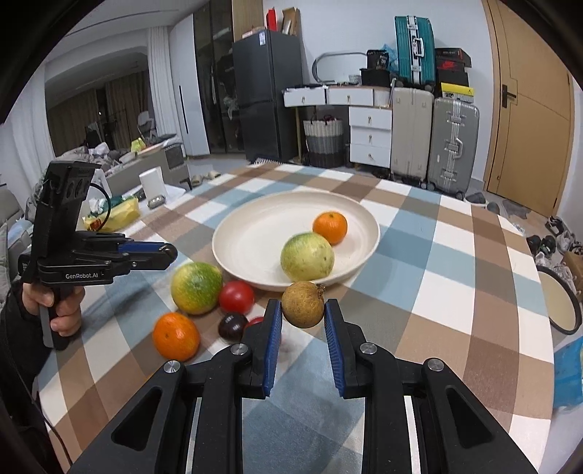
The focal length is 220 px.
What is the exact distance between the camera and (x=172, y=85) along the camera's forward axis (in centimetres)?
226.9

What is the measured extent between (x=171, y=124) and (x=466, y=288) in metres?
3.877

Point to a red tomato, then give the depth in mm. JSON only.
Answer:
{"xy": [236, 297], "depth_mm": 181}

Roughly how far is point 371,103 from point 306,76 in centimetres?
98.3

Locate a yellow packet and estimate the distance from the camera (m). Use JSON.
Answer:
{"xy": [113, 218], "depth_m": 0.524}

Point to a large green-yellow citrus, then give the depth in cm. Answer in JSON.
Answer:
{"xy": [196, 288], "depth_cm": 17.4}

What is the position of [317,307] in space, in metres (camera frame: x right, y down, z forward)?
(0.008, 0.028, 0.114)

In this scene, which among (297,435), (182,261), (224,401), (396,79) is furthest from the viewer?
(396,79)

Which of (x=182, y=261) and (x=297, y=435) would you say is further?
(x=182, y=261)

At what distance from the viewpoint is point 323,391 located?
0.449 ft

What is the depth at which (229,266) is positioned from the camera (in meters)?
0.232

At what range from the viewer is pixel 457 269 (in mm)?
218

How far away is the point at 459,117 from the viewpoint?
39.67 inches

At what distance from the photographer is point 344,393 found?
0.064m

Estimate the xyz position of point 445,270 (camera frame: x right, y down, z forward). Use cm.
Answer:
(16.6, 2.1, 22.0)

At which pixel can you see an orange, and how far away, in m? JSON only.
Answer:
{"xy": [176, 335], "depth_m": 0.144}

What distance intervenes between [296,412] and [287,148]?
7.496ft

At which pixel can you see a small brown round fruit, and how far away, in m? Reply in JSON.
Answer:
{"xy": [303, 303], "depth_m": 0.113}

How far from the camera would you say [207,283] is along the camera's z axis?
0.594 ft

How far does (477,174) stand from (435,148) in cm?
70.9

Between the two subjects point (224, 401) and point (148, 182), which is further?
point (148, 182)

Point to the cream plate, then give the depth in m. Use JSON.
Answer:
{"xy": [255, 233], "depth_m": 0.297}

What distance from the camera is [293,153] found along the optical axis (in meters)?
2.162
